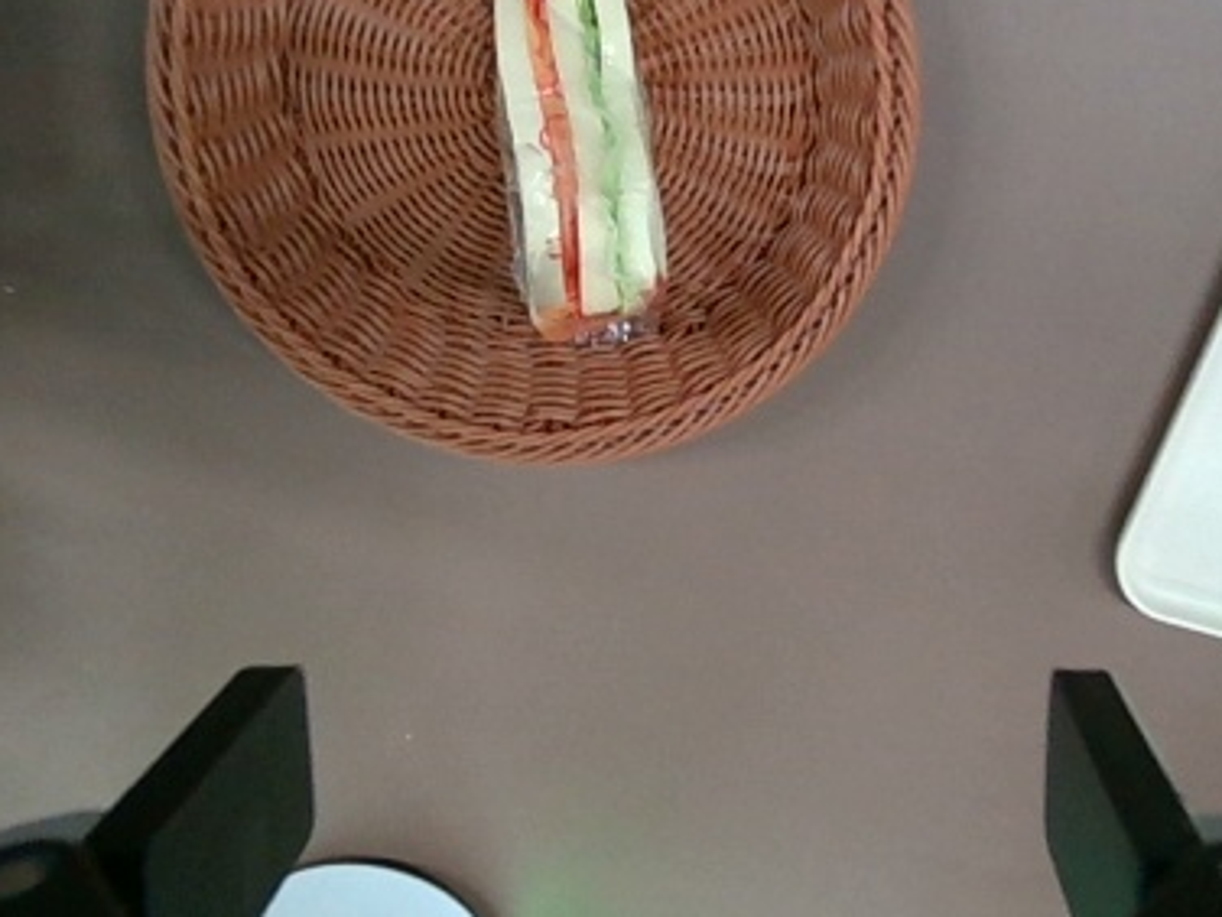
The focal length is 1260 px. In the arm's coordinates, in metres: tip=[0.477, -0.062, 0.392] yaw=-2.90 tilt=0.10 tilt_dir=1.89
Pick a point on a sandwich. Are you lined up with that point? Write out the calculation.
Sandwich: pixel (589, 225)
Where the gripper would land: (740, 172)
Gap right in the picture ≈ -0.050 m
Gap up in the picture ≈ 0.000 m
Picture right, in the arm's axes = (cos(yaw), sin(yaw)) = (cos(-2.90), sin(-2.90)) = (-0.971, -0.239)
Picture up, in the arm's axes = (-sin(yaw), cos(yaw)) = (0.239, -0.971)
Move = gap right × picture right + gap up × picture up = -0.050 × (-0.971, -0.239) + 0.000 × (0.239, -0.971) = (0.049, 0.012) m
Target = tip + move = (0.477, -0.062) + (0.049, 0.012) = (0.526, -0.050) m
Length of the move = √(0.049² + 0.012²) = 0.050 m
Lined up (within 0.02 m)? 0.050 ≥ 0.02, so no
